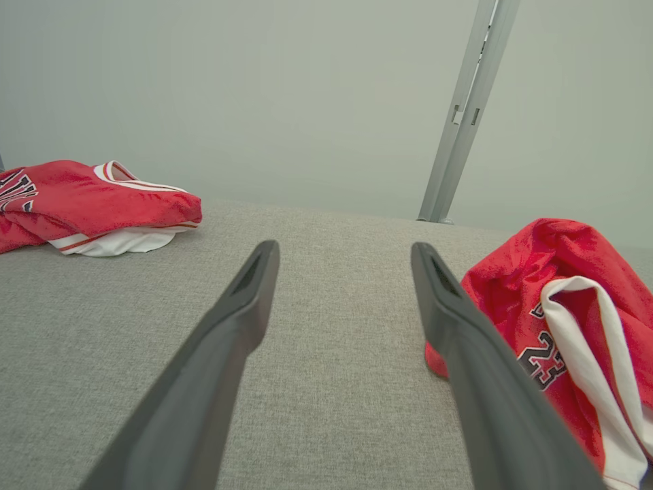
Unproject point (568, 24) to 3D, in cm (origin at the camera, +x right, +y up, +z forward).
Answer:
(45.5, 41.3, 58.5)

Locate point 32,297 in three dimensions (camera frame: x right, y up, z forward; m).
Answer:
(-0.237, -0.042, 0.264)

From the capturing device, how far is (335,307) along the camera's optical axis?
0.29 metres

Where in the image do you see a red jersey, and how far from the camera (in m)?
(65,203), 0.301 m

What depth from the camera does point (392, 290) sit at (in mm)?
320

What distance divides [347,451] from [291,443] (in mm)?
33

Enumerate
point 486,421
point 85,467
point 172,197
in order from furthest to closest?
point 172,197
point 85,467
point 486,421

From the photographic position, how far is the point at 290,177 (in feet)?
2.44

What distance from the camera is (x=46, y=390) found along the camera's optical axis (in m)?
0.20

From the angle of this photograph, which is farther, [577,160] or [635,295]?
[577,160]

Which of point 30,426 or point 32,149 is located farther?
point 32,149

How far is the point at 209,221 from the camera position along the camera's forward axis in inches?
15.58

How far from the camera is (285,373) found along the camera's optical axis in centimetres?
23.3

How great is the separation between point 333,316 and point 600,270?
200 mm

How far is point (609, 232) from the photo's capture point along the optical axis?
32.05 inches

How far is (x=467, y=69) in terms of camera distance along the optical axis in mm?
631

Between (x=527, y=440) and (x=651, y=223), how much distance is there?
1085 mm

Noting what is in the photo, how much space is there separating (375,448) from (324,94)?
0.62 meters

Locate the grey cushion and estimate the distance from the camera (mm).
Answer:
[31, 340], 229 mm
